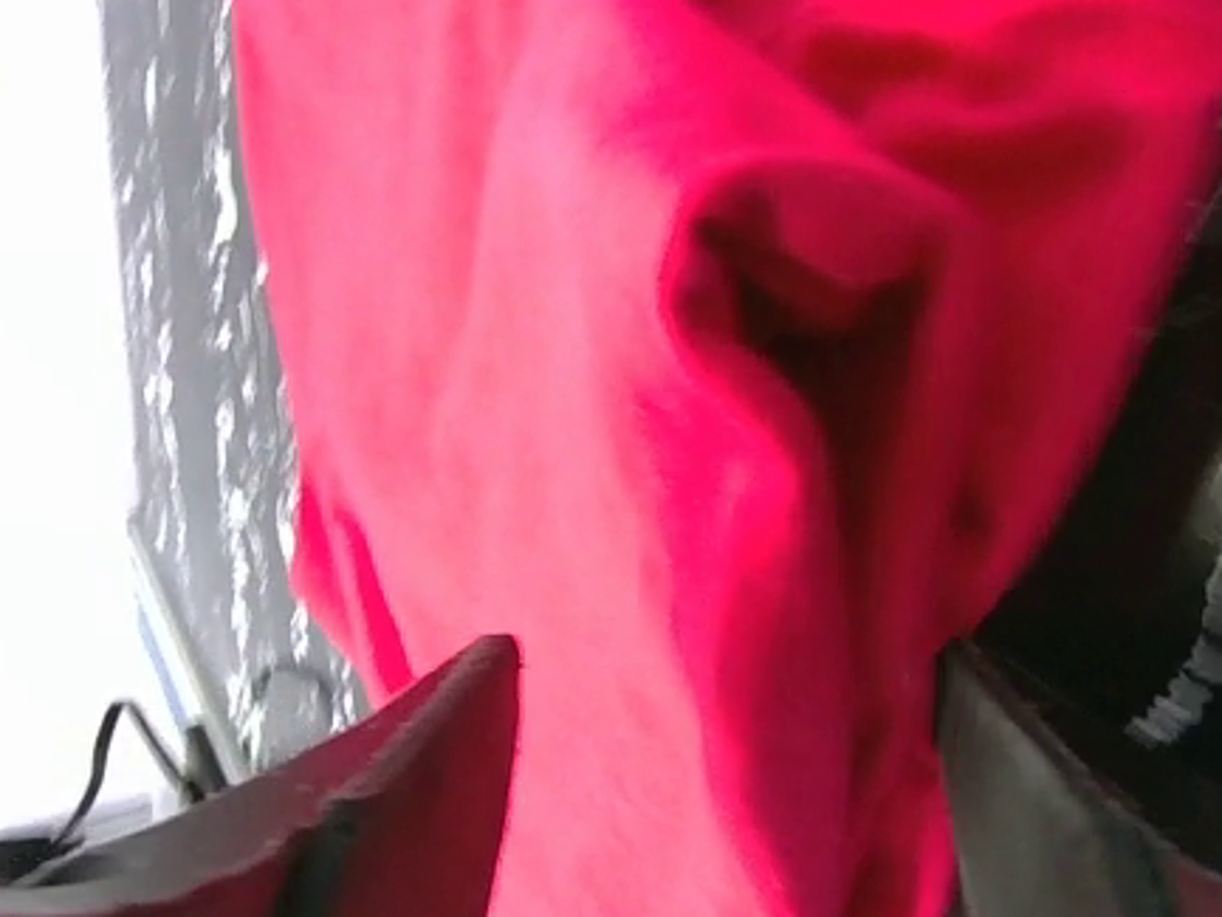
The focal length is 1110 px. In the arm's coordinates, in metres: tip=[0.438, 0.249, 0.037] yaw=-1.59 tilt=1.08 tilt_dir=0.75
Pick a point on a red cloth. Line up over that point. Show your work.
Red cloth: at (723, 215)
Going straight down, the gripper lands at: (871, 620)
Gap right in the picture: about 0.022 m, after correcting for the viewing angle (in raw pixels, the point is left of the landing spot)
Gap up in the picture: about 0.055 m
Picture right, in the arm's axes = (cos(yaw), sin(yaw)) = (cos(-1.59), sin(-1.59)) = (-0.019, -1.000)
Picture up, in the arm's axes = (-sin(yaw), cos(yaw)) = (1.000, -0.019)
Move = gap right * picture right + gap up * picture up = 0.022 * (-0.019, -1.000) + 0.055 * (1.000, -0.019) = (0.055, -0.023) m
Target = tip + move = (0.438, 0.249) + (0.055, -0.023) = (0.493, 0.226) m
Distance to move = sqrt(0.055^2 + (-0.023)^2) = 0.060 m
Lined up before moving (within 0.02 m)? 0.060 >= 0.02, so no
